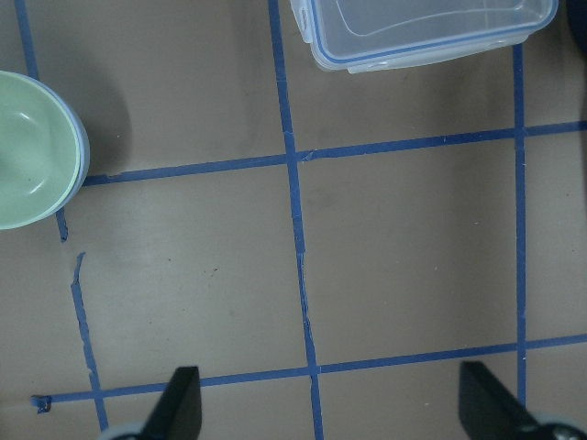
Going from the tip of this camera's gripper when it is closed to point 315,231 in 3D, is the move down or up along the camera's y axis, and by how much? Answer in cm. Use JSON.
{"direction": "up", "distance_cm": 4.5}

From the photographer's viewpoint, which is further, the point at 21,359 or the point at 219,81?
the point at 21,359

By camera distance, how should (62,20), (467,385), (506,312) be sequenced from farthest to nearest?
(506,312) → (62,20) → (467,385)

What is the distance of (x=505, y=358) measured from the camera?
0.486 metres

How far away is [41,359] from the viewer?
0.476 m

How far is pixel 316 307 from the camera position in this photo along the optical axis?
0.470 m

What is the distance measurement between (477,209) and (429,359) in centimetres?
17.7

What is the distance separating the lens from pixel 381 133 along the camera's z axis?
0.437 meters

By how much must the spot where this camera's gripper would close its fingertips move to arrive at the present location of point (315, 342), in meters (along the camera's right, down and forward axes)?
(0.011, 0.079, 0.317)

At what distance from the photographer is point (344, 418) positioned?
495 millimetres

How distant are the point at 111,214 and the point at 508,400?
1.378ft

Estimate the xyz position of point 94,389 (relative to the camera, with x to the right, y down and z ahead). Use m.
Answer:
(-0.228, 0.192, 0.483)

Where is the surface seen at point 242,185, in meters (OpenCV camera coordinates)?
(-0.055, -0.036, 0.445)

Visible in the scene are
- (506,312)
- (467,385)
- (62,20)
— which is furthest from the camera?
(506,312)

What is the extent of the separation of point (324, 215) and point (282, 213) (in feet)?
0.147

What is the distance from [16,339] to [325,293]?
0.346 metres

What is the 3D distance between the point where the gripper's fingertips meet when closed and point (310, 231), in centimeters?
29.7

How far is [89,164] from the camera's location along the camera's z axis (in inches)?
17.32

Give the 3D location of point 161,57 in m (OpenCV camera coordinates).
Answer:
(-0.132, -0.161, 0.421)

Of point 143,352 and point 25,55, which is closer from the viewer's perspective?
point 25,55

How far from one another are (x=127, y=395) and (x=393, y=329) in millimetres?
311

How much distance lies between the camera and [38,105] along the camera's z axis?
404 millimetres

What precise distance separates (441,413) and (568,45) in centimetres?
42.1

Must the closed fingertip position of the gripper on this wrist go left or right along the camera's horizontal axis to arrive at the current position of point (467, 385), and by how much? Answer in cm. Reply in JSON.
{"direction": "right", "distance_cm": 4.4}

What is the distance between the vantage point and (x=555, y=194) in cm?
45.2

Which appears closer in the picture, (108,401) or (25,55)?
(25,55)

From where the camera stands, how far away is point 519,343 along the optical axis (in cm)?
48.2
